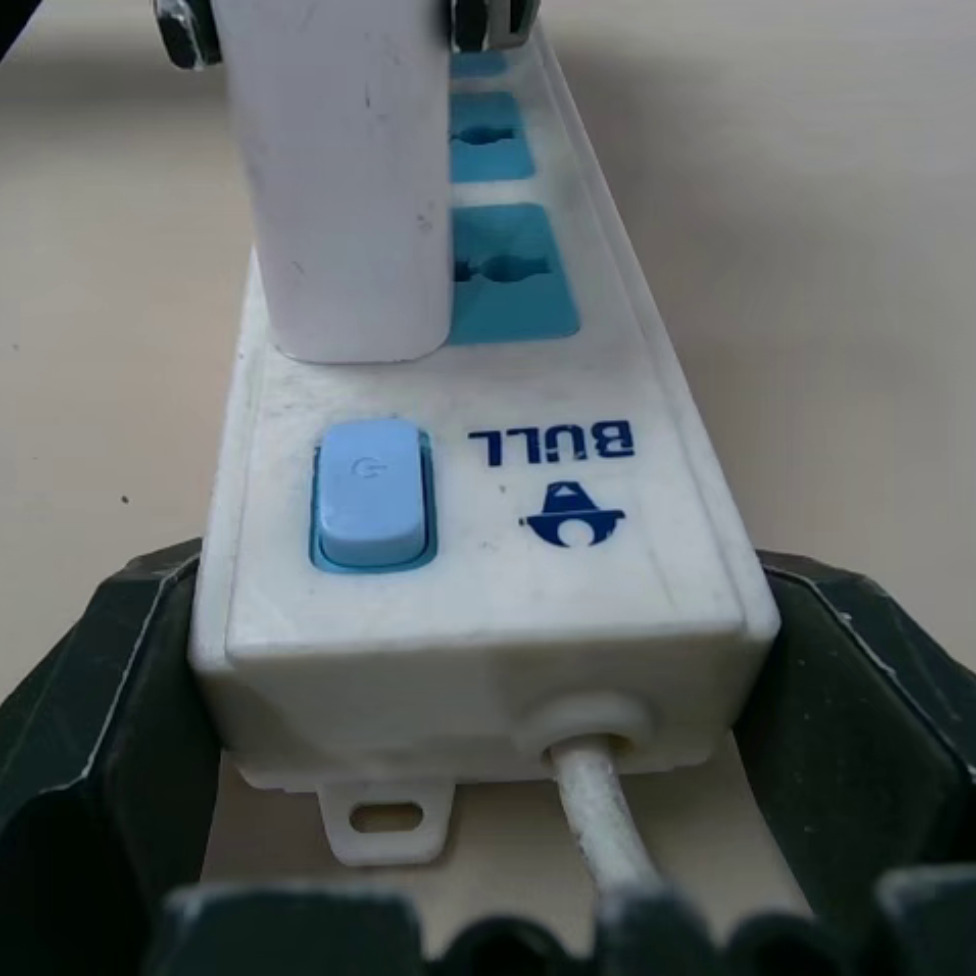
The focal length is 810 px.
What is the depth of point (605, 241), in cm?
11.4
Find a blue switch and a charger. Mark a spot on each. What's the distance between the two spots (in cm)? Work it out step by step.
Blue switch: pixel (372, 495), depth ≈ 8.1 cm
Charger: pixel (339, 164), depth ≈ 8.2 cm
Difference in the image plane ≈ 3.4 cm
Depth difference = 8.2 − 8.1 = 0.1 cm
Total distance = √(difference in the image plane² + depth difference²) = √(3.4² + 0.1²) = 3.4 cm
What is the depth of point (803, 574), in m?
0.076
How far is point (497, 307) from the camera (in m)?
0.105
